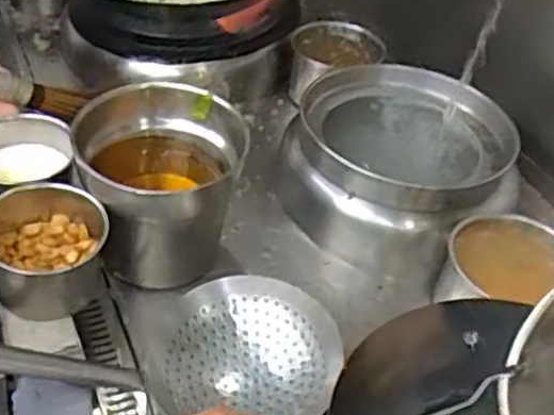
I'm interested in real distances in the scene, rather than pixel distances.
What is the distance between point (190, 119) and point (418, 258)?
38.8 cm

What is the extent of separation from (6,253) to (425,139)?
641mm

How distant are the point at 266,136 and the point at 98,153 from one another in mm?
339

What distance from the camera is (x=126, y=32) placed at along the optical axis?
4.188ft

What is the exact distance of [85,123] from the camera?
997mm

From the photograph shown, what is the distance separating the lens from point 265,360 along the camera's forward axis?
2.965 ft

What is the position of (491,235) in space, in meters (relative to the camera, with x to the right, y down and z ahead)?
(0.288, 0.037, 1.031)

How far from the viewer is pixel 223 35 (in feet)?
4.217

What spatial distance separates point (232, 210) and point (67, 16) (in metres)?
0.582

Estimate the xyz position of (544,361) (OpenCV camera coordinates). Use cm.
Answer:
(20.2, 11.7, 59.1)

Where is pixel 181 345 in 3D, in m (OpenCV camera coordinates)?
(-0.123, 0.177, 0.907)

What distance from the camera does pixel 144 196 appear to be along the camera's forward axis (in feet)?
2.834

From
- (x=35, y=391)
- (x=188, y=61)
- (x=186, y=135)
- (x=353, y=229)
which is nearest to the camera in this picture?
(x=35, y=391)

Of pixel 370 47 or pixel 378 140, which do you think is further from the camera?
pixel 370 47

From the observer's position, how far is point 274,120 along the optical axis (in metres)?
1.305

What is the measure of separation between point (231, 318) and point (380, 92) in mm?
473

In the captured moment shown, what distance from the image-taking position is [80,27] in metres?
1.362

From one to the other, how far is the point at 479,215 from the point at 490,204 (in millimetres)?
54

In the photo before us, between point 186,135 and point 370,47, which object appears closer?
point 186,135

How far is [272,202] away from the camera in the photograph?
3.906ft

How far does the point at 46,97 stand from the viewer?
1.156 meters

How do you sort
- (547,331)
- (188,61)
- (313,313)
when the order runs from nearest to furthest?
(547,331) < (313,313) < (188,61)

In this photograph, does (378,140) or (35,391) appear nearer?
(35,391)
